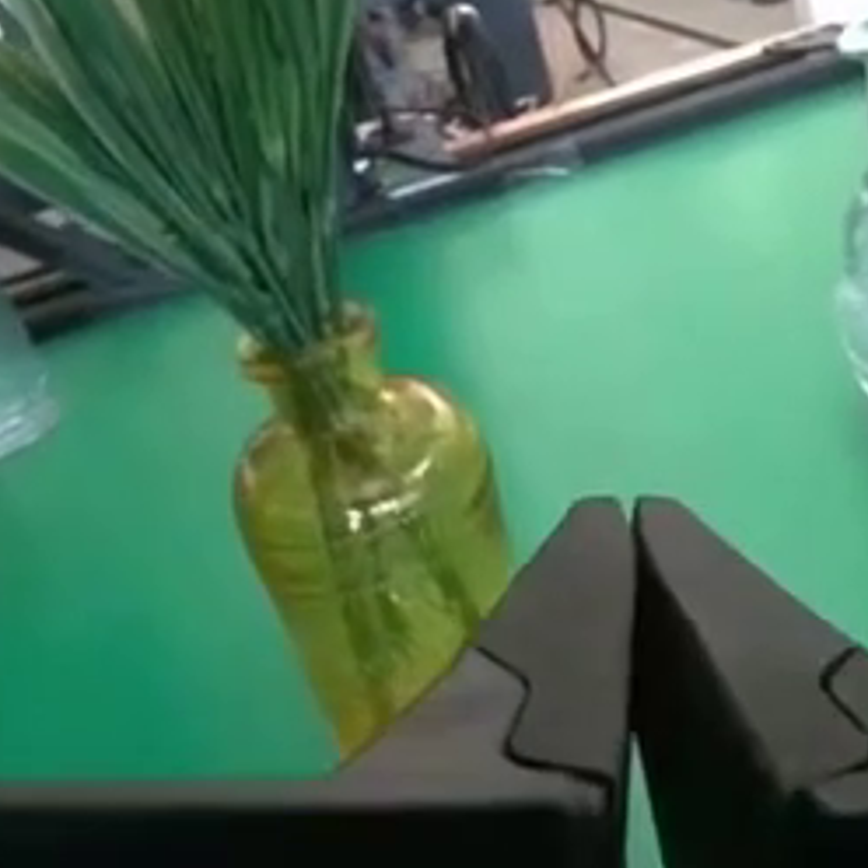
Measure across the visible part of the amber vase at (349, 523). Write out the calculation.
Real size ≈ 6.1 cm
Endpoints: (255, 567), (487, 459)
Size in pixels = √((487 − 255)² + (567 − 459)²) = 256 px
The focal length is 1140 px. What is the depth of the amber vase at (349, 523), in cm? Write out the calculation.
Distance = focal length × real size / size in pixels = 1140 × 6.1 / 256 = 27.2 cm
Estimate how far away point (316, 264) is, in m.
0.25
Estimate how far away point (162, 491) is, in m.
0.48
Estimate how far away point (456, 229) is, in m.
0.69
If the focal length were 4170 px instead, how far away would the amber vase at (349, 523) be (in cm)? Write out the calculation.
Distance = focal length × real size / size in pixels = 4170 × 6.1 / 256 = 99.4 cm
